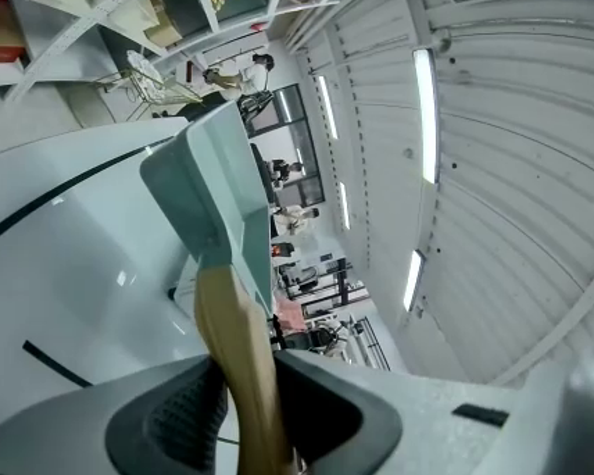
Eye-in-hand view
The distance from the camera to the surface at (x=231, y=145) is 235 millimetres.
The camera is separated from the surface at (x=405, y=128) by 2688 millimetres.
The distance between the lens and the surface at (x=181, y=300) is 214 millimetres.
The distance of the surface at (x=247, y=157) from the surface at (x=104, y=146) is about 183 millimetres.
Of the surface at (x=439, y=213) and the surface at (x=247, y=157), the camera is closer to the surface at (x=247, y=157).
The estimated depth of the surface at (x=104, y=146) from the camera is 179 millimetres.
